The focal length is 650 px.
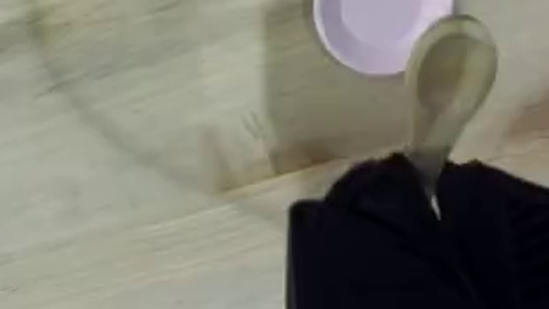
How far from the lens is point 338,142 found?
15.73 inches

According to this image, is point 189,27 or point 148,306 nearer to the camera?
point 189,27

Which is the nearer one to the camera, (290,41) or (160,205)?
(290,41)

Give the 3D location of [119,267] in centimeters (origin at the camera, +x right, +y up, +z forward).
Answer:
(-10.0, -7.2, 42.1)

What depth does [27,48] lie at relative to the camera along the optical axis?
0.376 metres

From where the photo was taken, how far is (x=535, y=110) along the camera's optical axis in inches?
15.62

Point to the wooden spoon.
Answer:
[446, 87]

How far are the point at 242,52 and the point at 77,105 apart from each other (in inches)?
4.11

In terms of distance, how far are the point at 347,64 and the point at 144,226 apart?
0.163 metres

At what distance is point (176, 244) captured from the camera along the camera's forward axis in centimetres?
41.7

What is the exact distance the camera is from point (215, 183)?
1.329ft

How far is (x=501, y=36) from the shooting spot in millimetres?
382

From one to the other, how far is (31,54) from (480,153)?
279 mm

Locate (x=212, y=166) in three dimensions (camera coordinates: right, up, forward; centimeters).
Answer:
(-3.8, -0.7, 40.1)

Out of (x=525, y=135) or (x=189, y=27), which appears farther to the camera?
(x=525, y=135)

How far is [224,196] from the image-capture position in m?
0.408

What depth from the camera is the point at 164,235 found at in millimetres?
415

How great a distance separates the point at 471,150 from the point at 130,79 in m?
0.214
